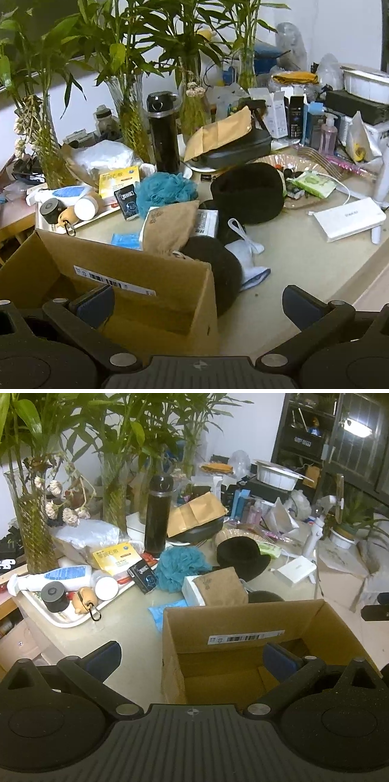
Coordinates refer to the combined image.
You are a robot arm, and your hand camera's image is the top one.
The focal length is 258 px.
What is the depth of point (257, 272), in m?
0.39
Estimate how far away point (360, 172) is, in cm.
59.7
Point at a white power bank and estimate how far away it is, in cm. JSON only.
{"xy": [349, 218], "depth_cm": 46.9}
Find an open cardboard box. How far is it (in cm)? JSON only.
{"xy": [141, 295], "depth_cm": 29.3}
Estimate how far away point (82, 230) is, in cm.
55.1
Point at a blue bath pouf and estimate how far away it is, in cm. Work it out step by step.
Position in the image: (165, 188)
Edges: (136, 201), (191, 180)
Apparent span = √((191 - 136)² + (201 - 180)²) = 59 px
Actual span ≈ 12.1 cm
Depth = focal length × actual span / apparent span = 258 × 12.1 / 59 = 52.9 cm
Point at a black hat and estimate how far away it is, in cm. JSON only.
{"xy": [250, 192], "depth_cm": 46.4}
